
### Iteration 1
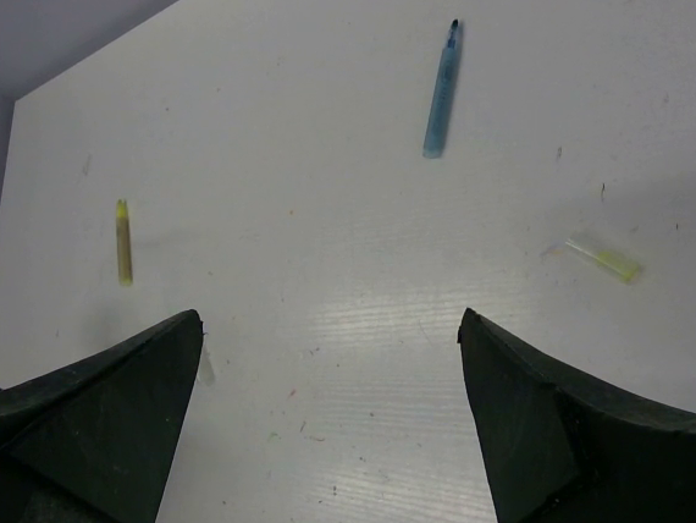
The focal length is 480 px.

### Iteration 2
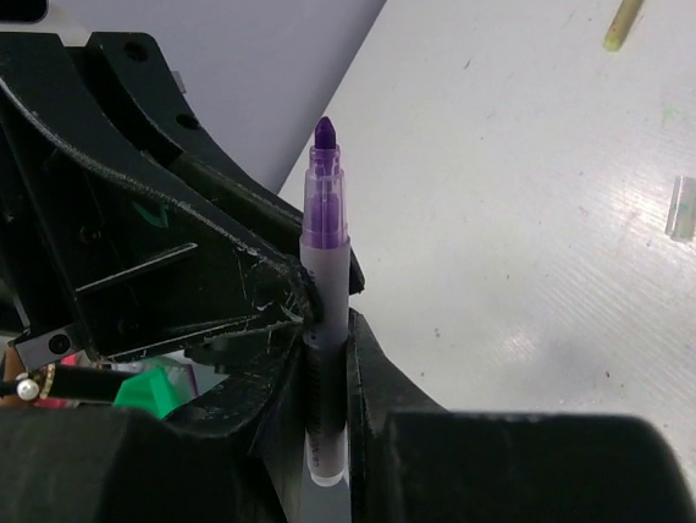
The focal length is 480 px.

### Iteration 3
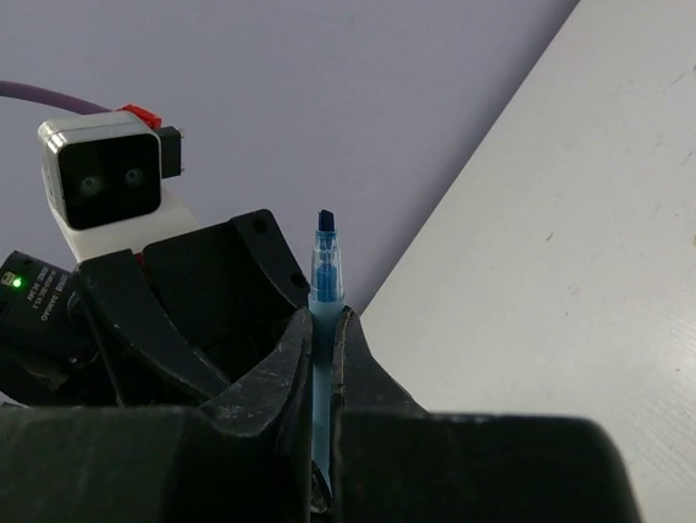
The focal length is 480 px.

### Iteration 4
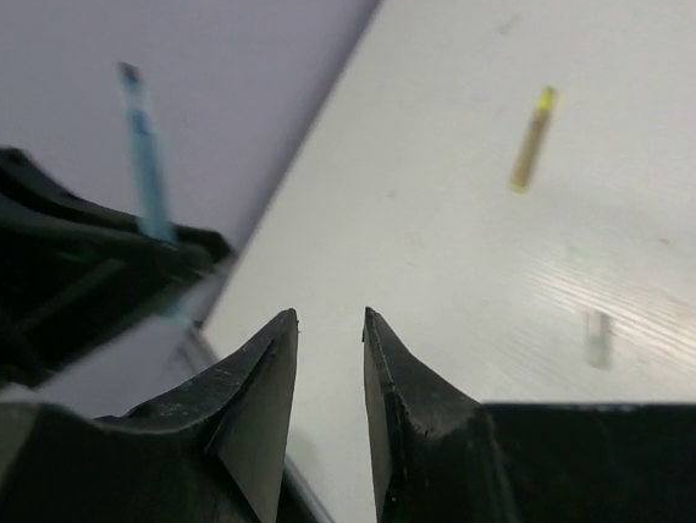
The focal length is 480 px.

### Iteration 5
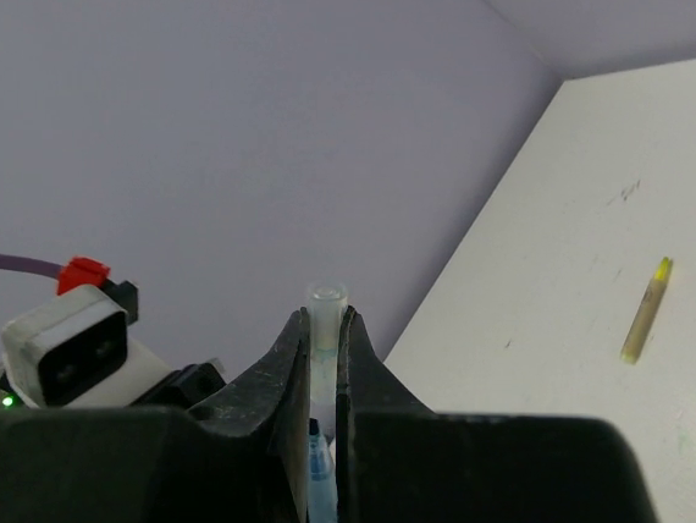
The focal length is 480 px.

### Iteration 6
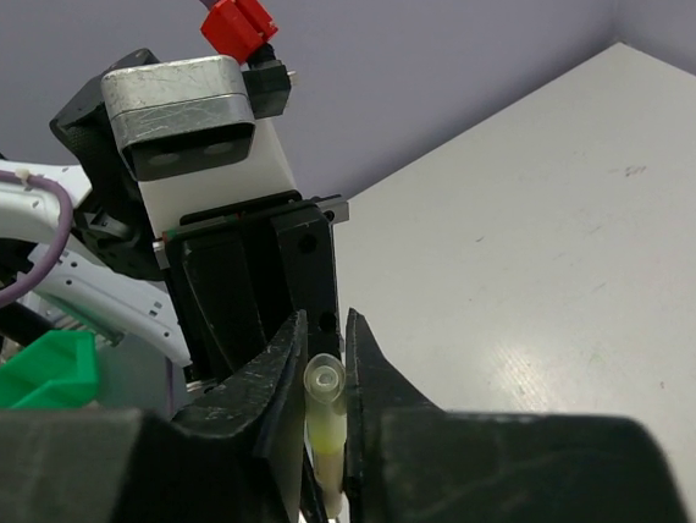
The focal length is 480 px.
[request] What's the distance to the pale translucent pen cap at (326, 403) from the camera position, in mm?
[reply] 130
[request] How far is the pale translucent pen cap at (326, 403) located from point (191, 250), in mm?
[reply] 77
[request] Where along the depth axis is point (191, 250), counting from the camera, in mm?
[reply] 171
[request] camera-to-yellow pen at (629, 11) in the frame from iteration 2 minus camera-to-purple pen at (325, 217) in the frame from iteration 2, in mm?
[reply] 278
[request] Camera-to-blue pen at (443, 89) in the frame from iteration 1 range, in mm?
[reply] 348
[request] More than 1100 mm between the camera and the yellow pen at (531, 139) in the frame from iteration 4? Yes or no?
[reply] no
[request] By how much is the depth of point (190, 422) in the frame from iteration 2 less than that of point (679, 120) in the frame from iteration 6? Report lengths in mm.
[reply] 579
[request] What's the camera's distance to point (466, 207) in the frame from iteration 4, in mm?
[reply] 477
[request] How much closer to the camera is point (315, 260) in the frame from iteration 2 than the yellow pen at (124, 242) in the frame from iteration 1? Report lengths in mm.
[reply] 436
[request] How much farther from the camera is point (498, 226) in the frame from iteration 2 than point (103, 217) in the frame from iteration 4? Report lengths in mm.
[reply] 214
